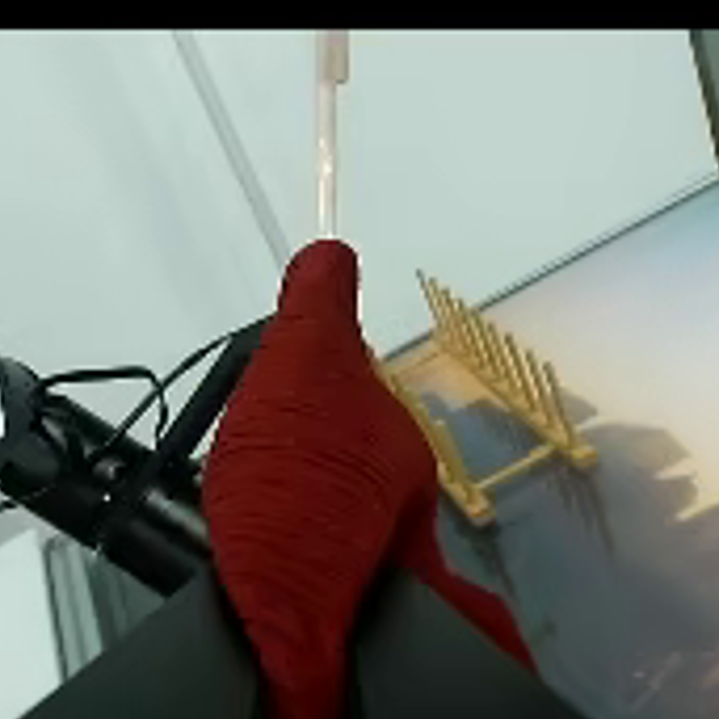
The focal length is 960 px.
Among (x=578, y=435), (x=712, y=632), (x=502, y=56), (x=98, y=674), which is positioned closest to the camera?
(x=98, y=674)

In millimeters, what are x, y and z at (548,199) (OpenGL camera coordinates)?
(255, 215, -1345)

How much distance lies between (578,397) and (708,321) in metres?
0.165

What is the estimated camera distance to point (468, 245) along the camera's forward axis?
4.379ft

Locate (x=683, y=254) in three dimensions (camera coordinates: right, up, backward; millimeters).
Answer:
(386, 124, -1194)

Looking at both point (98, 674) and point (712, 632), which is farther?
point (712, 632)

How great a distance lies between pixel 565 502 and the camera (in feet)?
2.770

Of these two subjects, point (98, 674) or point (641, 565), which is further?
point (641, 565)

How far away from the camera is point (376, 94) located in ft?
4.072

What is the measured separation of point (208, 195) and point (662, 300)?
551mm

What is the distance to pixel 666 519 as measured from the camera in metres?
0.778

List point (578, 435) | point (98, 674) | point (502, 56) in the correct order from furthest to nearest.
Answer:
point (502, 56) > point (578, 435) > point (98, 674)

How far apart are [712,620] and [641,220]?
2.545 ft

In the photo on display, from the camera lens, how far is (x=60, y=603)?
3.250 ft

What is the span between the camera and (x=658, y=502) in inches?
31.49

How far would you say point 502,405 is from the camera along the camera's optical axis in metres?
1.032

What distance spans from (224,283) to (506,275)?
0.396m

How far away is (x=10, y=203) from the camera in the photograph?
1143 millimetres

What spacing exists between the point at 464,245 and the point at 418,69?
0.237 meters

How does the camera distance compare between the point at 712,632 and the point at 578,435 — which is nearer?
the point at 712,632

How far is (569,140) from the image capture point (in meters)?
1.331

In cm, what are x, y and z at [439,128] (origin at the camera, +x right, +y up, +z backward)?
(10.1, 29.6, -127.6)

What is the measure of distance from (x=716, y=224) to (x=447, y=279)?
34.0cm
